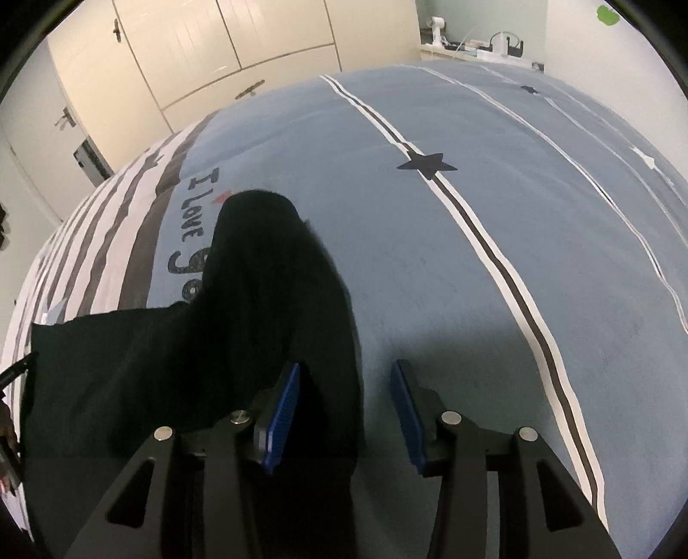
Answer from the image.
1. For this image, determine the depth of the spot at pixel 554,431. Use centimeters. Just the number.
8
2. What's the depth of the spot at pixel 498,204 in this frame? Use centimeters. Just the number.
15
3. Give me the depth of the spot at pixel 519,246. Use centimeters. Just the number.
13
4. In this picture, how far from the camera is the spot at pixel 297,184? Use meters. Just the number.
0.19
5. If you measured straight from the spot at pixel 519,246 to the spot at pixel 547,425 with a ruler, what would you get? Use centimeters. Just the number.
10
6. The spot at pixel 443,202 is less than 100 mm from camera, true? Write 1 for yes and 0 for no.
0
